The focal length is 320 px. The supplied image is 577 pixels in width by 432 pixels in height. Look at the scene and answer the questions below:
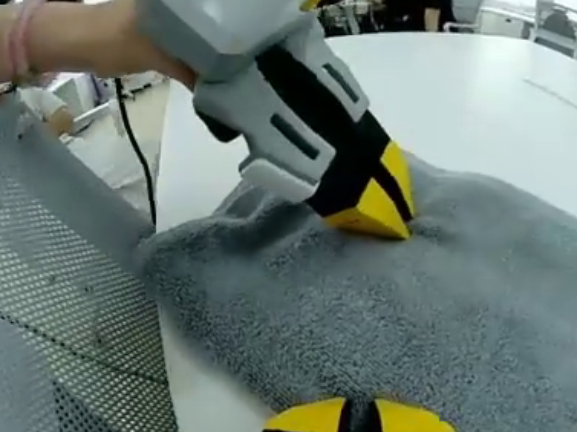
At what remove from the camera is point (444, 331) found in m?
0.12

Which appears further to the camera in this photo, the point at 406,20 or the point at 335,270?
the point at 406,20

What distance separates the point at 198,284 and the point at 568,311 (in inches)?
7.26

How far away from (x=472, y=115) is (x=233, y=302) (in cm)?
31.5

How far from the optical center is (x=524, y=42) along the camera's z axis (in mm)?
783

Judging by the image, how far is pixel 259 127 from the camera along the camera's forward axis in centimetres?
12.6

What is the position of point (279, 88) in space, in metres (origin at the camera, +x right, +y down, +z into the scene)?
(-0.006, -0.059, 0.143)

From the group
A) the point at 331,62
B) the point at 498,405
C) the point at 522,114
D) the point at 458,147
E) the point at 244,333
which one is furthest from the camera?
the point at 522,114

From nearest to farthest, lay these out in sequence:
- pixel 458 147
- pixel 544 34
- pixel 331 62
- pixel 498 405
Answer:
pixel 498 405
pixel 331 62
pixel 458 147
pixel 544 34

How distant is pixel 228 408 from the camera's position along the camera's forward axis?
12.3 cm

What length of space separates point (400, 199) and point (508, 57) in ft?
2.24

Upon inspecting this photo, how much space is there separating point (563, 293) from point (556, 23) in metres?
2.89

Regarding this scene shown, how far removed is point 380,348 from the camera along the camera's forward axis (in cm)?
11.5

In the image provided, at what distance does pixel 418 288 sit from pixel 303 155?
0.254 ft

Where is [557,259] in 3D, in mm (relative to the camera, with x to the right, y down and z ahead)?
(138, 20, 124)

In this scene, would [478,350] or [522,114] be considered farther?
[522,114]

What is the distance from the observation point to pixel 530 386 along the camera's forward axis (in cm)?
8.8

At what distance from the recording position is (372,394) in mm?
103

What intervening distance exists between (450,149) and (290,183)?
0.19 m

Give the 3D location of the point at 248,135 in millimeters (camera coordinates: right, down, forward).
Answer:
(-16, -32, 124)

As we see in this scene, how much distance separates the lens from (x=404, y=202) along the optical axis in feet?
0.55

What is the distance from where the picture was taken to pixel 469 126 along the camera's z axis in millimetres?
283
